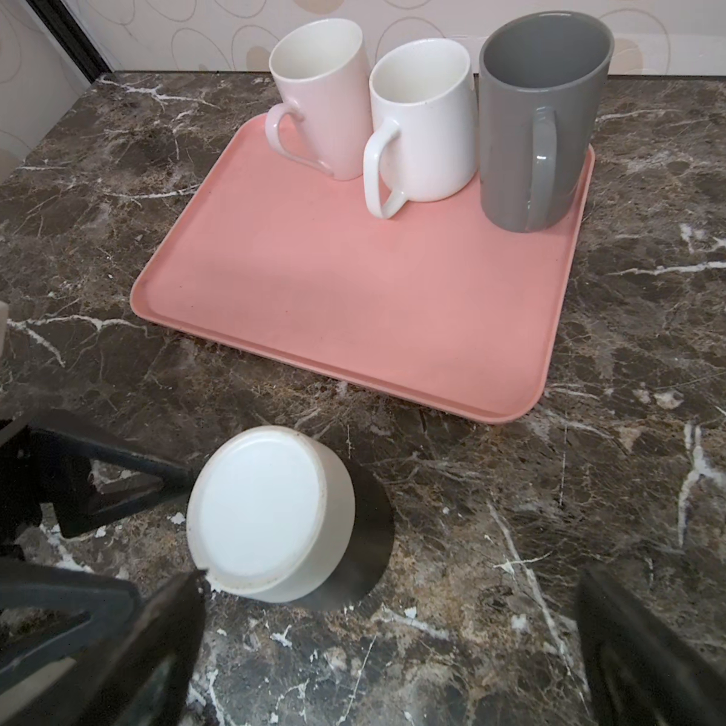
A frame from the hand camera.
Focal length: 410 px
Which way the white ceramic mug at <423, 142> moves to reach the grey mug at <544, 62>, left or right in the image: right.
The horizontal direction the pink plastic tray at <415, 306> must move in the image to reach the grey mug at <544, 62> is right.
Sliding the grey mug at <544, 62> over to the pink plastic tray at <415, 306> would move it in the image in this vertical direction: down.
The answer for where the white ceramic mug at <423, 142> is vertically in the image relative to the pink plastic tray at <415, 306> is up.
